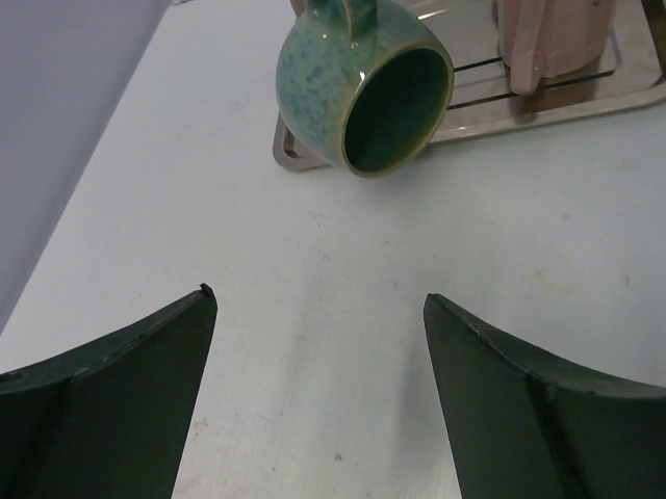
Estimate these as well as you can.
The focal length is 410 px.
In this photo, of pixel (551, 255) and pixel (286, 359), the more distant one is pixel (286, 359).
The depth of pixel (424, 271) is 31.4 cm.
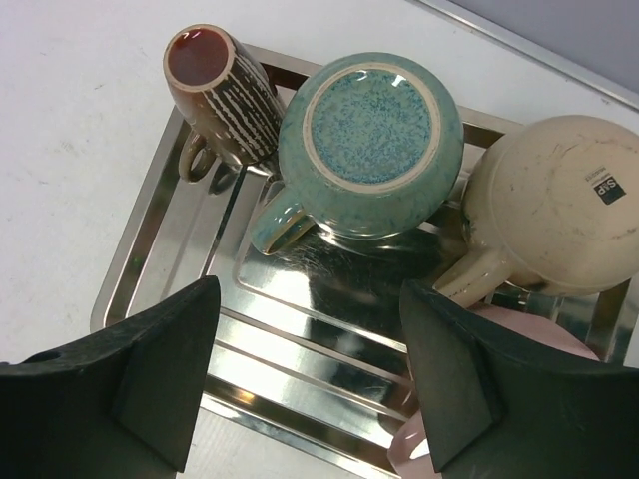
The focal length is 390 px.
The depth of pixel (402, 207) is 20.1 cm.
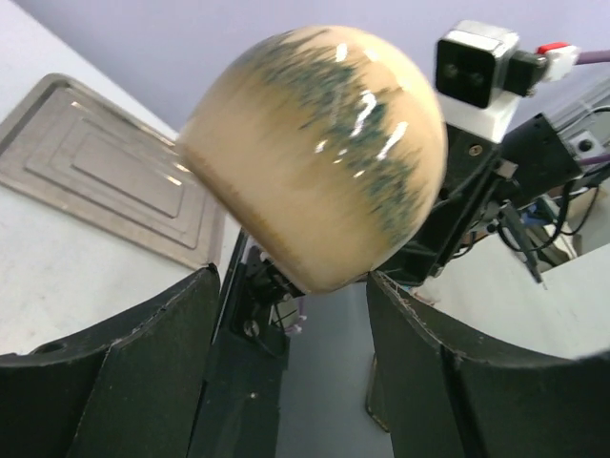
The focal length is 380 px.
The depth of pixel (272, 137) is 12.4 cm.
